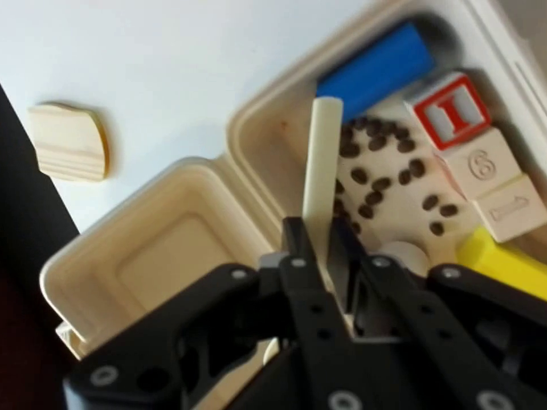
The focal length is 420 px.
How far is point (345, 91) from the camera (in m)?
0.234
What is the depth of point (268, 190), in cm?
27.2
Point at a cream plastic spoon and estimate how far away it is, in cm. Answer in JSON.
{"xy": [324, 148], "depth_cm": 16.1}
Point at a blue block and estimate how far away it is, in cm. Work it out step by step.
Position in the image: (374, 72)
Opposite edges: (360, 51), (387, 96)
Apparent span = sqrt((387 - 360)**2 + (96 - 51)**2) = 52 px
Actual span ~ 2.9 cm
Depth = focal length * actual span / apparent span = 420 * 2.9 / 52 = 23.4 cm
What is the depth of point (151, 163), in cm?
32.6
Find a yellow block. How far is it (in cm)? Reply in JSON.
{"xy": [523, 268], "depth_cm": 24.6}
